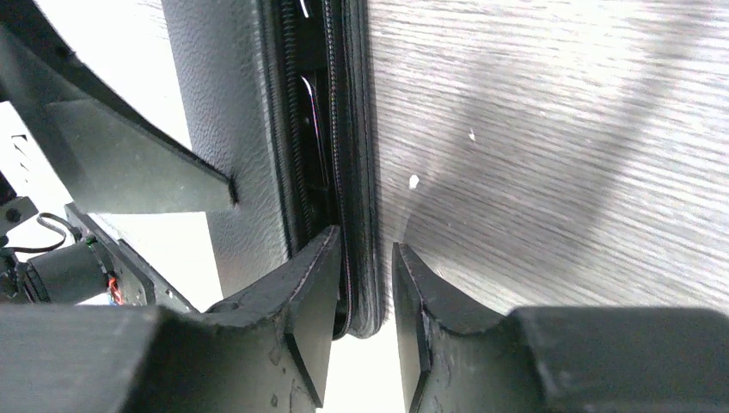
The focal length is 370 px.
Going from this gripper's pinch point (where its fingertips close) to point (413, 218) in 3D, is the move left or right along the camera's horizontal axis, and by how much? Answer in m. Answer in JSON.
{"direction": "right", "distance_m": 0.022}

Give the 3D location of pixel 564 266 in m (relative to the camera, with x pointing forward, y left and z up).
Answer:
(0.117, -0.063, -0.018)

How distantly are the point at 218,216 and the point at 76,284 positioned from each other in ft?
1.054

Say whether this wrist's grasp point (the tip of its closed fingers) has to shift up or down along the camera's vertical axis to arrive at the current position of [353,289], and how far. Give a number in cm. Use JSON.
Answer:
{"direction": "down", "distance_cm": 1.8}

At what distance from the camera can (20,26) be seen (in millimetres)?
128

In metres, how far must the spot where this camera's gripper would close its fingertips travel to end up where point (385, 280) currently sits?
0.024

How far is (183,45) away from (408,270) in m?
0.126

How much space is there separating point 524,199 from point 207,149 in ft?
0.416

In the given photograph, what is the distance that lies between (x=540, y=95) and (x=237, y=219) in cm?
12.3

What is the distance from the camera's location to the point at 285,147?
13.5 centimetres

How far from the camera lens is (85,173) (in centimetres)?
14.7

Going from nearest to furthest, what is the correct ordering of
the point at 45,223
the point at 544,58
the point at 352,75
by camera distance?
1. the point at 544,58
2. the point at 352,75
3. the point at 45,223

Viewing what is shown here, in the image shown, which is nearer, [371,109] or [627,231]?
[627,231]

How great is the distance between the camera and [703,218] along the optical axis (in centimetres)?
9.2

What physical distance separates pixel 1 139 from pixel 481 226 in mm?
749

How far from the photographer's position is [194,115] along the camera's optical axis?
156 millimetres

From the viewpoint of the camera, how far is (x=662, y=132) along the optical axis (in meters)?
0.092

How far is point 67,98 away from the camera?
13.2 cm

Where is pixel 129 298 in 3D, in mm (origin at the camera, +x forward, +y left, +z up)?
(396, 255, -97)

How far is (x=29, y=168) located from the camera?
1.747 ft

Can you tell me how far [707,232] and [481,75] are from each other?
0.238 feet

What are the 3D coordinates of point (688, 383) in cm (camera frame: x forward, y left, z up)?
(3.0, -2.6, -1.4)

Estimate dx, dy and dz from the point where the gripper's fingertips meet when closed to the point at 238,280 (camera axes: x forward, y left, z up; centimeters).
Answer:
(2.6, 5.8, -1.7)

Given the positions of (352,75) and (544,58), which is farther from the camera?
(352,75)

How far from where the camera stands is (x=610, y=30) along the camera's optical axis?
0.303 feet

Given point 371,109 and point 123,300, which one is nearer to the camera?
point 371,109

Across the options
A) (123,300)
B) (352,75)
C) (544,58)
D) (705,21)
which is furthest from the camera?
(123,300)
